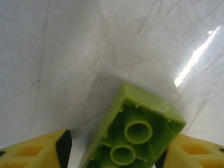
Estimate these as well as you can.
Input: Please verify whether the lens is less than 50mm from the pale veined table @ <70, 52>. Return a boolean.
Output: False
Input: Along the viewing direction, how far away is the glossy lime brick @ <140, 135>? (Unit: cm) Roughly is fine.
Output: Approximately 7cm
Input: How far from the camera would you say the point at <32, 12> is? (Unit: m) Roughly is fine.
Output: Approximately 0.07m
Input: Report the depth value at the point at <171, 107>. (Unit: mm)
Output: Approximately 71mm
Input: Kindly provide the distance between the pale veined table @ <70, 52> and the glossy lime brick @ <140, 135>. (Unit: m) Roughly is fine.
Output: Approximately 0.06m
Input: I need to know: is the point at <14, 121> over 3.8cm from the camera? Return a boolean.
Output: True
